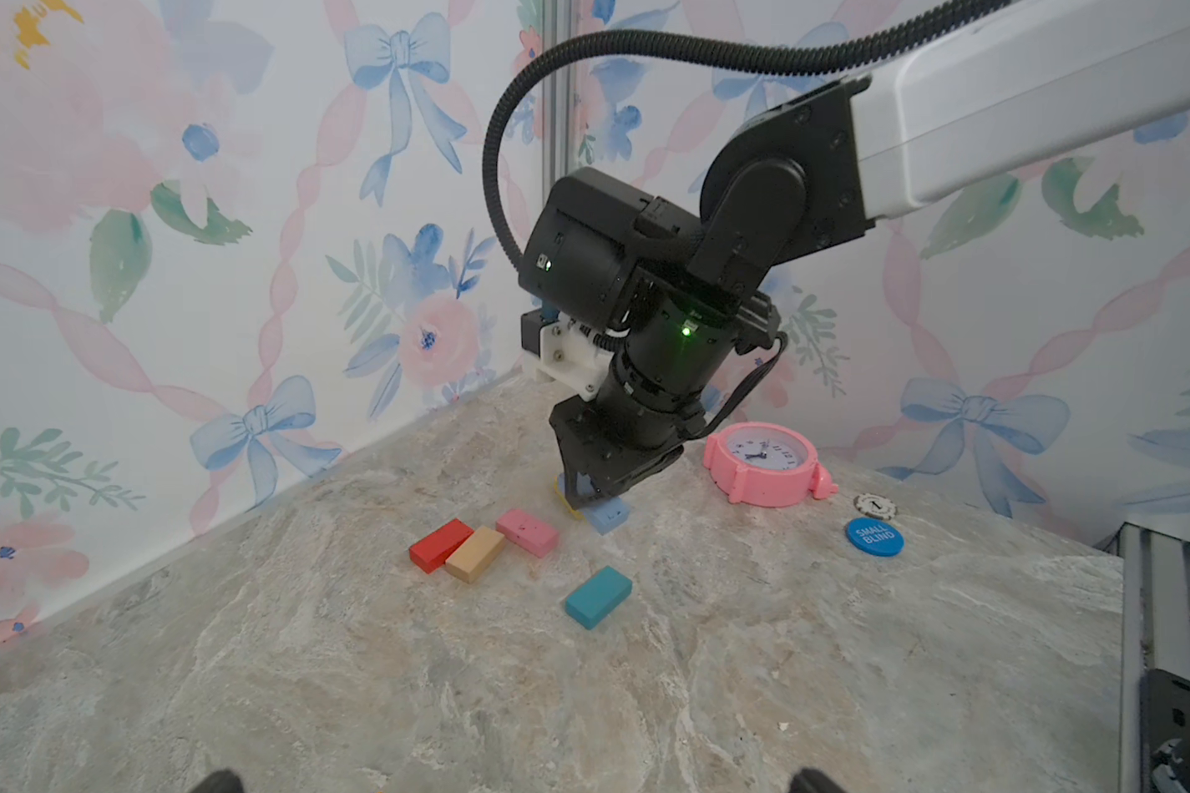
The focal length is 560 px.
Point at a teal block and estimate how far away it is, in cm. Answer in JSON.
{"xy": [600, 595], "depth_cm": 49.3}
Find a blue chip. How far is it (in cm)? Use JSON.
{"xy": [873, 536], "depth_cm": 55.8}
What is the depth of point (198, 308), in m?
0.544
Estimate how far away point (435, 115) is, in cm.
67.2
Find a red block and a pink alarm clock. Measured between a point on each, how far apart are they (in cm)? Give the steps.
Red block: at (427, 553), depth ≈ 53.9 cm
Pink alarm clock: at (761, 459), depth ≈ 62.6 cm
Gap across the image ≈ 36.9 cm
Depth gap = 62.6 − 53.9 = 8.7 cm
Distance = √(gap across the image² + depth gap²) = √(36.9² + 8.7²) = 37.9 cm
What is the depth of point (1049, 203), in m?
0.519
